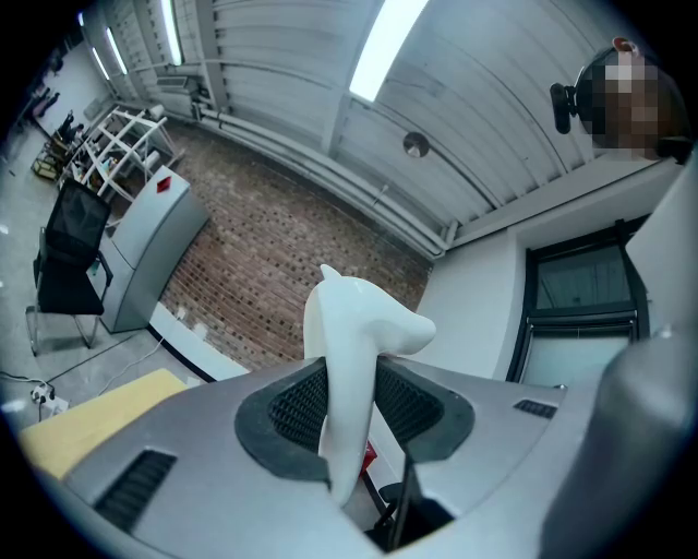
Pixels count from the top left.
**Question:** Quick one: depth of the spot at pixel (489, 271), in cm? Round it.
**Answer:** About 122cm.

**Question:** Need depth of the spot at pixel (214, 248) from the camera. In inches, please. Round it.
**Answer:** 54in.

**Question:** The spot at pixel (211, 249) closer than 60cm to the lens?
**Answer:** No

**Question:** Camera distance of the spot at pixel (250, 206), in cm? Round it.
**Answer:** Maybe 153cm.

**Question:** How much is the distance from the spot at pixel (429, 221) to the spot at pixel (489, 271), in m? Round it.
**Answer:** roughly 0.99m

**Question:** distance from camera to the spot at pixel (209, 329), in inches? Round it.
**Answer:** The spot at pixel (209, 329) sits about 49in away.

